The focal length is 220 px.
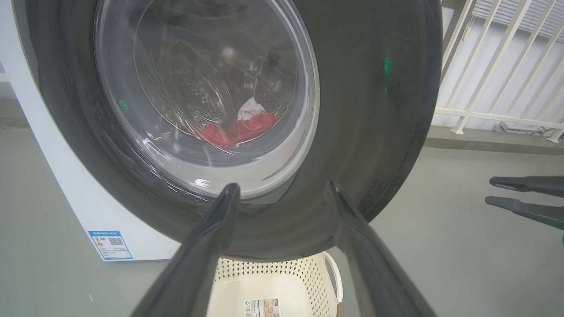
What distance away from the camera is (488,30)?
1.143 metres

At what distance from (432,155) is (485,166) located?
318mm

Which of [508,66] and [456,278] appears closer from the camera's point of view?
[456,278]

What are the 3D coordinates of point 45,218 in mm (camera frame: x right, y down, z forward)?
(-752, 151, 633)

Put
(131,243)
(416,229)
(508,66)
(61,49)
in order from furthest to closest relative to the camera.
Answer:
(508,66), (416,229), (131,243), (61,49)

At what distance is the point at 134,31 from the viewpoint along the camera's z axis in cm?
29.9

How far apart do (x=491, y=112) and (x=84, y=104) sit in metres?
2.118

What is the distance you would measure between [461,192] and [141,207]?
1305 mm

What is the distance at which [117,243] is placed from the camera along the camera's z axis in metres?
0.495

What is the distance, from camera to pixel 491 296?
1.957 feet

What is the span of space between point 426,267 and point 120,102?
884 mm

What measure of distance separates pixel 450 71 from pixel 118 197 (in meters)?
1.769

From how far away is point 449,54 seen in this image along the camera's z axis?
1.226 metres

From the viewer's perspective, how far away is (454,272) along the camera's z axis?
2.136ft

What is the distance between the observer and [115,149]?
0.340 metres

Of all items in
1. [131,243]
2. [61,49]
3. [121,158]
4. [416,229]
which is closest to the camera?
[61,49]

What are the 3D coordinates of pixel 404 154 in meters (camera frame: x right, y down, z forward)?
(0.112, -0.015, 0.196)

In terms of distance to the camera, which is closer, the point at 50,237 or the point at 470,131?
the point at 50,237

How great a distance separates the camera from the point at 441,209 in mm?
901

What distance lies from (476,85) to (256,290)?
176.2 cm

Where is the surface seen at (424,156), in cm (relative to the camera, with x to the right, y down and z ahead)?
(87.4, -8.8, 130.3)

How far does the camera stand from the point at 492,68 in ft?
4.026

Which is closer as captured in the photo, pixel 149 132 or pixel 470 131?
pixel 149 132
